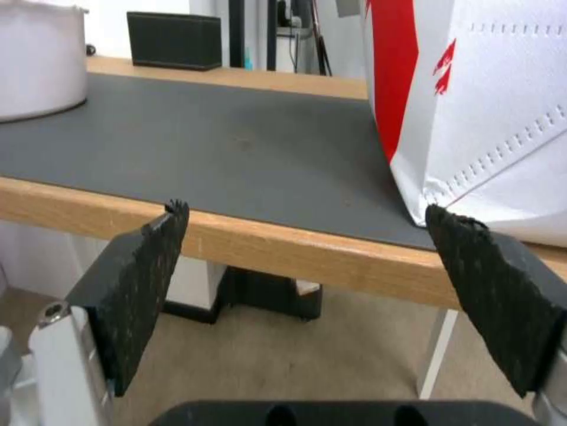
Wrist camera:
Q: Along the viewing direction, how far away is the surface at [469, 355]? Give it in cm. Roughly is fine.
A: 117 cm
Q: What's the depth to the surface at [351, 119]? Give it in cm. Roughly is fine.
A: 45 cm
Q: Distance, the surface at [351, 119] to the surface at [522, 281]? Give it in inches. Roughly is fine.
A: 16 in
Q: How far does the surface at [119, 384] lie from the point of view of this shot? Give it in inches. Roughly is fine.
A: 3 in
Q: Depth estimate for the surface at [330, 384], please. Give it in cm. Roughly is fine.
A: 104 cm
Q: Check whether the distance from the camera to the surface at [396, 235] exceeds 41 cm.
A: No
